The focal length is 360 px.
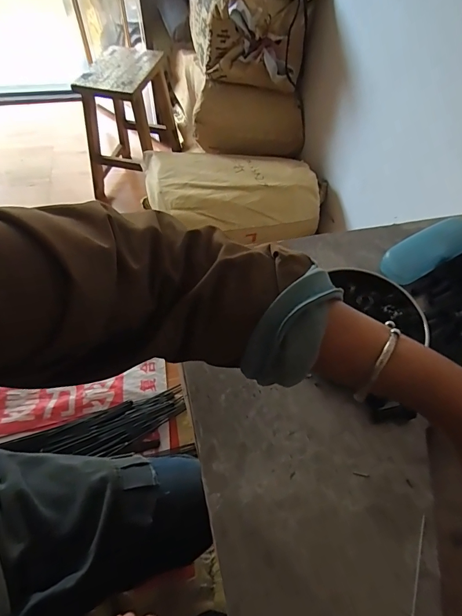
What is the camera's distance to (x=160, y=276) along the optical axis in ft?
0.698

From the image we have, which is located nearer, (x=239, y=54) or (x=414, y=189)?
(x=239, y=54)

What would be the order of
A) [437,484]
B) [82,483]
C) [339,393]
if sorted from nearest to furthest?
[437,484] → [339,393] → [82,483]

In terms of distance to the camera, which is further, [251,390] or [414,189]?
[414,189]

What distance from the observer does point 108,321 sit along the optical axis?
0.191 meters

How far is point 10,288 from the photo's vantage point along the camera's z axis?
161 millimetres

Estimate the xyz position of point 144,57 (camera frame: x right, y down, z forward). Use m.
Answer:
(-0.351, -1.029, 1.503)

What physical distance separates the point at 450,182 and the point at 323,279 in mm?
1686

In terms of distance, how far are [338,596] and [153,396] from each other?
95.6 centimetres

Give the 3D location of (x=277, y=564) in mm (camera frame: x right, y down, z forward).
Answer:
(35, 192, 273)

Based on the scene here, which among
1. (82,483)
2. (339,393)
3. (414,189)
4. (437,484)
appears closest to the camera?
(437,484)

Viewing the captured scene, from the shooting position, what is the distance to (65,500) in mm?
466

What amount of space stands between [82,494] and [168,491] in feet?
0.360

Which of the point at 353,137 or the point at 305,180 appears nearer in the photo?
the point at 305,180

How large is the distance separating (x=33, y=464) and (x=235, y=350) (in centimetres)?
41.2

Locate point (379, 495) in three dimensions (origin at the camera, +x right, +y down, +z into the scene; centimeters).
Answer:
(12.6, 15.8, 30.3)

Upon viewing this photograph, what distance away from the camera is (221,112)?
4.418 feet

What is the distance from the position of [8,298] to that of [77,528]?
1.337 ft

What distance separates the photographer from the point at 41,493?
463 mm

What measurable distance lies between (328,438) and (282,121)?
1.335m

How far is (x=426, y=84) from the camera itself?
1.358m

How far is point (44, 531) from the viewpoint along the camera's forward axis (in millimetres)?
439

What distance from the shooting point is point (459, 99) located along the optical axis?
1.375 metres
